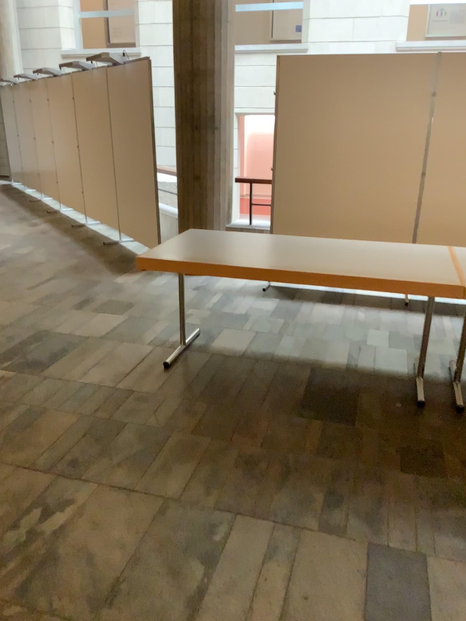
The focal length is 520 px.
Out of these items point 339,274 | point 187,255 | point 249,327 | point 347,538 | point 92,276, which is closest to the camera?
point 347,538

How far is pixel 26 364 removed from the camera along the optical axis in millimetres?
3264

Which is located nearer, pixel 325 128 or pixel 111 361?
pixel 111 361

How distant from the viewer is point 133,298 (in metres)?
4.43

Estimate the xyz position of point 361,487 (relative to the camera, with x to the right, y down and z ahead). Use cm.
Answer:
(55, 77, 222)

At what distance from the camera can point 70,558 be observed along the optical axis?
72.6 inches

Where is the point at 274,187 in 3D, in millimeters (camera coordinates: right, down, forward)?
(353, -1067, 4543)

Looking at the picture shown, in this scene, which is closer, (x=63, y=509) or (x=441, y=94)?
(x=63, y=509)

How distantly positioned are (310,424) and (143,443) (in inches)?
33.5

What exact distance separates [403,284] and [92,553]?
5.85 feet

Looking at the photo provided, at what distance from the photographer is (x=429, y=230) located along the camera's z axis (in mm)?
4289

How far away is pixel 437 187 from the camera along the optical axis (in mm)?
4168

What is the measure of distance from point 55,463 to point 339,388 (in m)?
1.59

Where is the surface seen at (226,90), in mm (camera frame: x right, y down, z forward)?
(-73, -1925, 4562)

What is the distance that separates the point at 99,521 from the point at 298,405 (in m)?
1.25

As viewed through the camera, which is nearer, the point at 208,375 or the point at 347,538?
the point at 347,538

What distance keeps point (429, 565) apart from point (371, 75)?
353 cm

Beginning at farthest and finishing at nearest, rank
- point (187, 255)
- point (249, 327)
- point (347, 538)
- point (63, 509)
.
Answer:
point (249, 327)
point (187, 255)
point (63, 509)
point (347, 538)

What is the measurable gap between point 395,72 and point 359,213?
3.61 feet

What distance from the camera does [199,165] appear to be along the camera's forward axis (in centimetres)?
475

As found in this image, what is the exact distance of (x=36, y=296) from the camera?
4395 mm

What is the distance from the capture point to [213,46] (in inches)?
172

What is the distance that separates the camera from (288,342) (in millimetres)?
3627
